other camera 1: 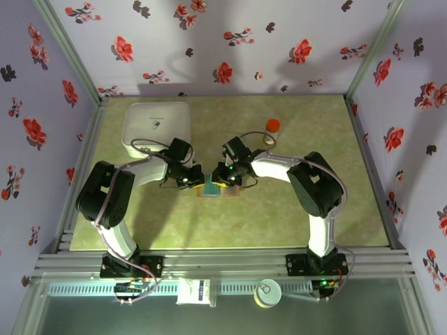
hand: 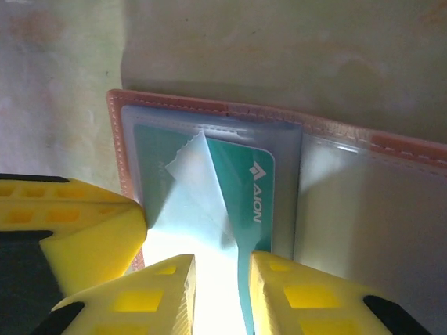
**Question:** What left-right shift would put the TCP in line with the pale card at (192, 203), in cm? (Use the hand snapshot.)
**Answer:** left: 1.0cm

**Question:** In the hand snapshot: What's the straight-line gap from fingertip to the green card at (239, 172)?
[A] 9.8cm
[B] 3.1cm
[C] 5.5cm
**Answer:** B

